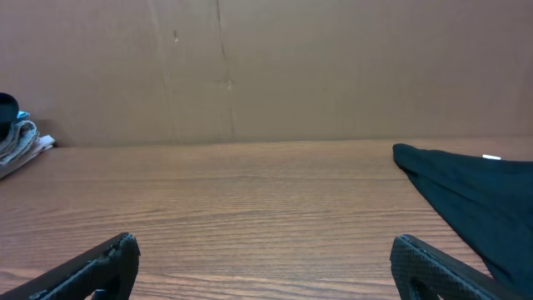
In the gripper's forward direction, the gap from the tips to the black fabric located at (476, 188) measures 275mm.
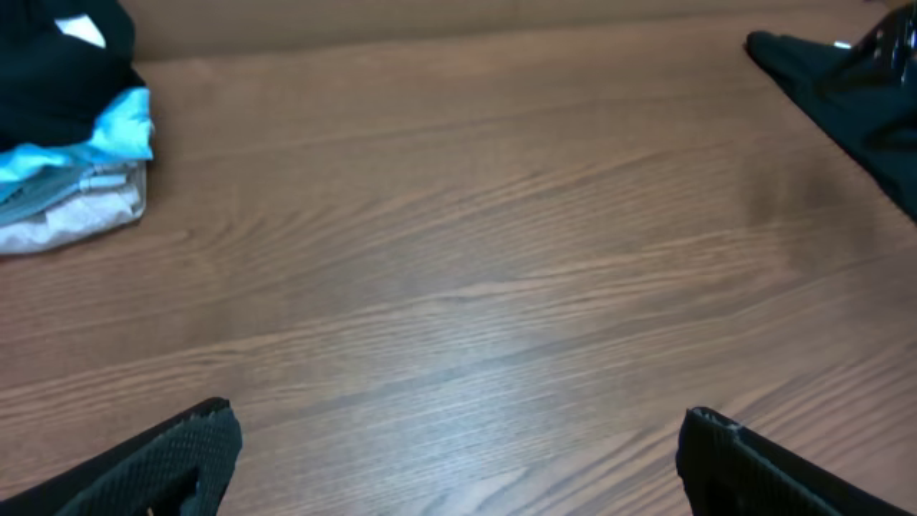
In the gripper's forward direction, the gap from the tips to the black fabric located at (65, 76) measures 308mm.
